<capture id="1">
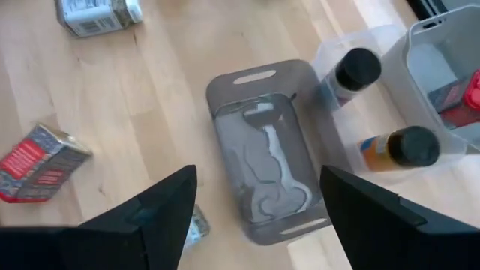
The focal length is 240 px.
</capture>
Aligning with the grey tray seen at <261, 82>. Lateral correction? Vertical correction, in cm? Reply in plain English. Needs 2.1 cm right and 0.7 cm up to point at the grey tray seen at <261, 82>.
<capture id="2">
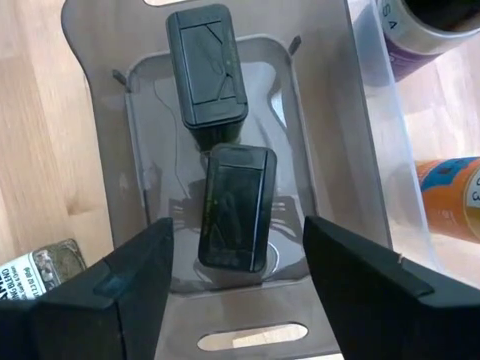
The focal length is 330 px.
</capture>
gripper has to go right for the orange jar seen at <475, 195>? Yes.
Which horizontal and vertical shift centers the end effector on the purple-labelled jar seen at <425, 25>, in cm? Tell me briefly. Just 8.6 cm right and 7.0 cm up.
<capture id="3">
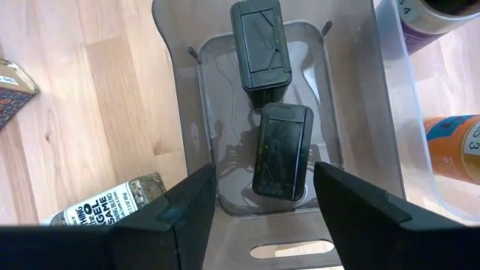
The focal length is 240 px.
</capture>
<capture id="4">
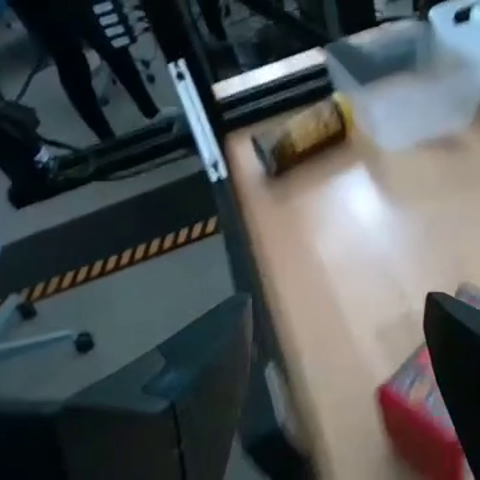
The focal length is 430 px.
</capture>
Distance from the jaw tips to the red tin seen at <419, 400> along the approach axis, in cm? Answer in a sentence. It's 6.1 cm.
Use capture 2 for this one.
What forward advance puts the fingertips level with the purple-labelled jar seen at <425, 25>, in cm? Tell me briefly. The purple-labelled jar seen at <425, 25>: 5.9 cm.
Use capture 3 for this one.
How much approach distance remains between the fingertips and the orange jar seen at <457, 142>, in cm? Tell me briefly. 4.4 cm from the fingertips.
